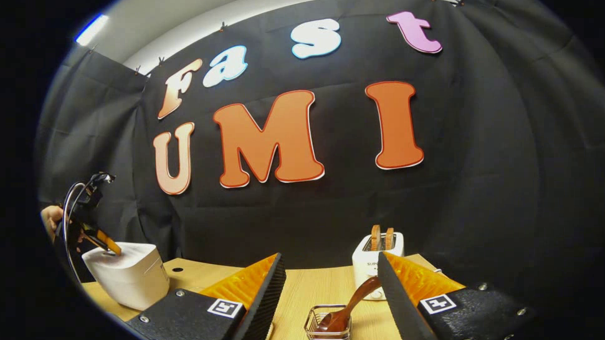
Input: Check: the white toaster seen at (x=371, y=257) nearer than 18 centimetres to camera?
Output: No.
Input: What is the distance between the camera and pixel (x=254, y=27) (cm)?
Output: About 68.0 centimetres from the camera.
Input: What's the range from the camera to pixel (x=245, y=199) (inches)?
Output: I'd say 25.2 inches.
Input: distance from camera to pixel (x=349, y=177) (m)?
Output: Pixel (x=349, y=177) sits about 0.574 metres away.
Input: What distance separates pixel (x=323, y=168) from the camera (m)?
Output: About 0.583 metres from the camera.
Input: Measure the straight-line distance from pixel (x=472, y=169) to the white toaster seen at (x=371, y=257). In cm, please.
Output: My estimate is 44.8 centimetres.
